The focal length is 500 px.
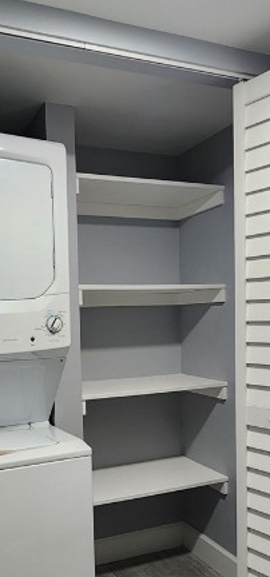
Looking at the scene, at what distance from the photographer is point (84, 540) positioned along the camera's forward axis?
172cm

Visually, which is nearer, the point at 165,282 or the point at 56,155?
the point at 56,155

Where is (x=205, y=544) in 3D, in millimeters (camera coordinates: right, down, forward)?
(393, 1429, 2710)

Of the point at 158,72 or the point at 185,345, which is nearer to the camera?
the point at 158,72

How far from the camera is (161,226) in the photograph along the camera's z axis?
299 centimetres

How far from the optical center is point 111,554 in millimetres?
2705

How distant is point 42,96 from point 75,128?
0.38 meters

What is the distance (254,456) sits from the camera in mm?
1805

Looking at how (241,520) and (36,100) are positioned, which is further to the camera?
(36,100)

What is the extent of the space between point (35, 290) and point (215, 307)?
1.15 m

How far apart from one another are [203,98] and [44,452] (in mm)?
1610

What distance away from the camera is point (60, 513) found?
1676 mm

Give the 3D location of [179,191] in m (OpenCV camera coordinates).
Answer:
(0.22, -0.48, 2.67)

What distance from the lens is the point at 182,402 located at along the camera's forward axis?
299cm

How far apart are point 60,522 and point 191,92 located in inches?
69.9

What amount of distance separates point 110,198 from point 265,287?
114cm

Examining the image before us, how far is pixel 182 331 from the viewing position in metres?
3.01

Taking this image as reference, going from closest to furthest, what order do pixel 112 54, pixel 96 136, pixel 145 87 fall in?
1. pixel 112 54
2. pixel 145 87
3. pixel 96 136

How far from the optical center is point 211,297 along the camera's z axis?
2.71 meters

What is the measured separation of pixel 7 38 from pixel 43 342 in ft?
3.28

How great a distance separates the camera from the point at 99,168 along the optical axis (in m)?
2.82

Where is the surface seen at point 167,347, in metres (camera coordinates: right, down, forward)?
(0.19, 0.36, 2.98)

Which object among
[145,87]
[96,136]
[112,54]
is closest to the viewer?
[112,54]
